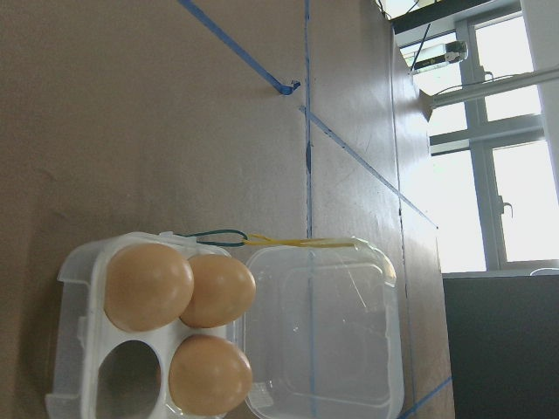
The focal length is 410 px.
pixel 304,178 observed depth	0.460 m
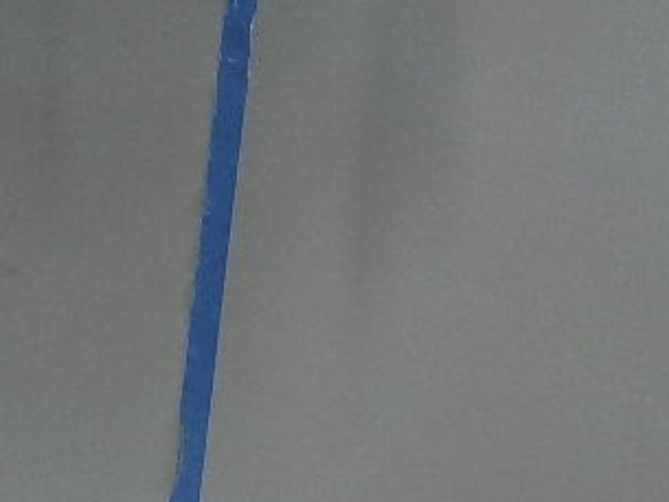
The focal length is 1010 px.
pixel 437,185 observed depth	0.342 m
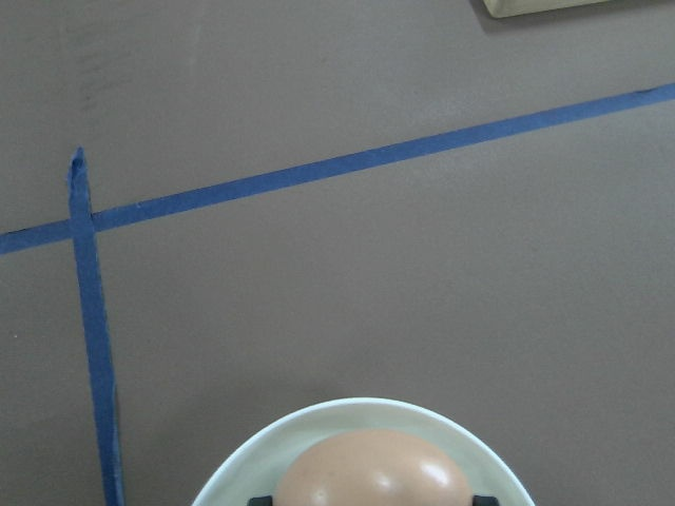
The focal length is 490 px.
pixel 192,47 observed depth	0.267 m
